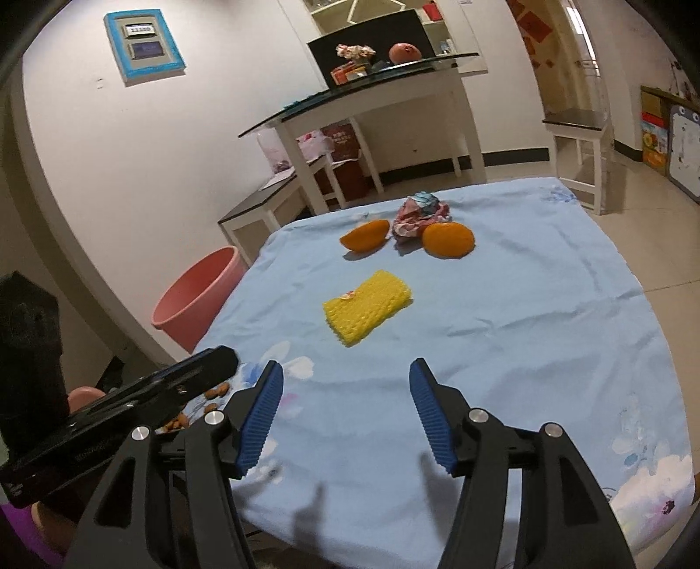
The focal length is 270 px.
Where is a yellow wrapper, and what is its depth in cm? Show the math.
Pixel: (355, 313)
Edges: (332, 328), (400, 279)
Size in pixels = sqrt((400 - 332)**2 + (328 - 279)**2) = 84 px
Real size ~ 8.2 cm
Distance from the camera = focal length * real size / size in pixels = 270 * 8.2 / 84 = 26.4 cm
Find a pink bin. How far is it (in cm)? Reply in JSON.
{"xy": [188, 307], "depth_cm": 36.1}
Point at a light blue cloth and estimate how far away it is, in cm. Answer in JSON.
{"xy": [543, 327], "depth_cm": 16.5}
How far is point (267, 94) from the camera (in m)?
1.568
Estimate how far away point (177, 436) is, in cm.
6.8
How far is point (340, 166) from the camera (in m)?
1.798
